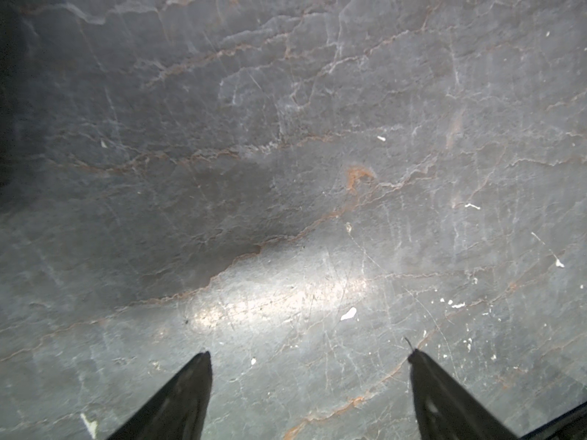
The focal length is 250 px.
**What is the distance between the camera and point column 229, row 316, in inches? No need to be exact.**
5 in

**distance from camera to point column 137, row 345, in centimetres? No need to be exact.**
13 cm

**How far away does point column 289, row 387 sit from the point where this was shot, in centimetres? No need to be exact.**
15 cm

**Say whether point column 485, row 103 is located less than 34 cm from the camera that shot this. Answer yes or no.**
yes

